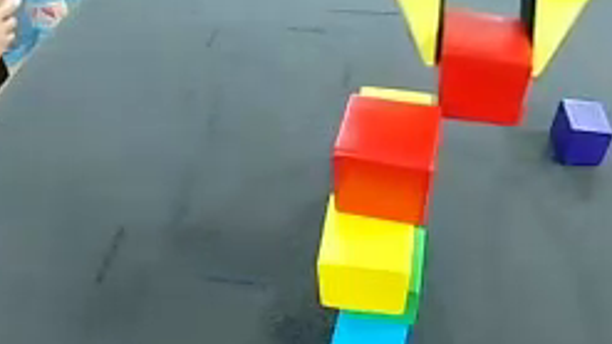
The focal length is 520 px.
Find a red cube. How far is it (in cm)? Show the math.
Location: (387, 139)
Edge pixels: (375, 215), (392, 102)
Apparent size = √((392 − 375)² + (215 − 102)²) = 114 px
True size ≈ 3.8 cm
Distance from the camera = focal length × true size ÷ apparent size = 520 × 3.8 ÷ 114 = 17.3 cm
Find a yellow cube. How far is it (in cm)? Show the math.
Location: (365, 251)
Edge pixels: (321, 251), (412, 266)
Apparent size = √((412 − 321)² + (266 − 251)²) = 92 px
True size ≈ 3.0 cm
Distance from the camera = focal length × true size ÷ apparent size = 520 × 3.0 ÷ 92 = 17.0 cm
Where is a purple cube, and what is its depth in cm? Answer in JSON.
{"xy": [581, 127], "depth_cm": 29.0}
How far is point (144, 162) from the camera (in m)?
0.317
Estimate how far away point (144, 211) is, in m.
0.294
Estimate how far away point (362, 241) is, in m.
0.172
